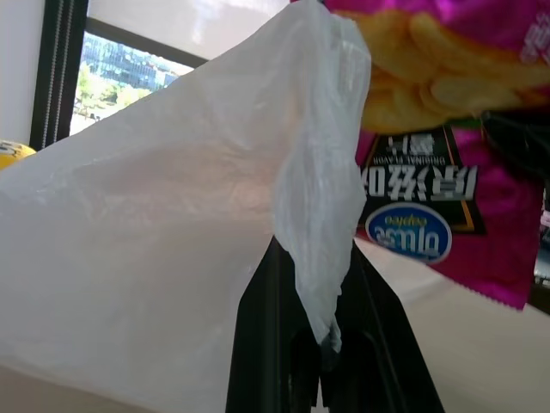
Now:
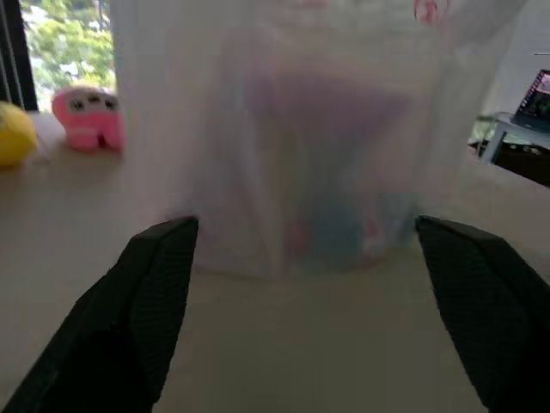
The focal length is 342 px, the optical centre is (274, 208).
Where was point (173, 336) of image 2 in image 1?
on the gripper
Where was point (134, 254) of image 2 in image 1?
on the gripper
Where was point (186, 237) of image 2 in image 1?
on the gripper
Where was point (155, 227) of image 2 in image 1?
on the gripper
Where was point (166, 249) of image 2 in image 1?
on the gripper
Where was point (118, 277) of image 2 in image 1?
on the gripper
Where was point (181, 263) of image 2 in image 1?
on the gripper
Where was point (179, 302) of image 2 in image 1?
on the gripper
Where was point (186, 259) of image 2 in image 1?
on the gripper
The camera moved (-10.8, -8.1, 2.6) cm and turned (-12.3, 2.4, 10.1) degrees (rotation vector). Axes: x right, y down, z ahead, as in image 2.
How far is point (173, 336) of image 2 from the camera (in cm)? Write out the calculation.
Same point in image 1: it moves with the camera, so can't triangulate
Depth by eye ≈ 7.8 cm
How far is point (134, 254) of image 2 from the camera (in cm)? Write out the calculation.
Same point in image 1: it moves with the camera, so can't triangulate
Depth by eye ≈ 7.3 cm
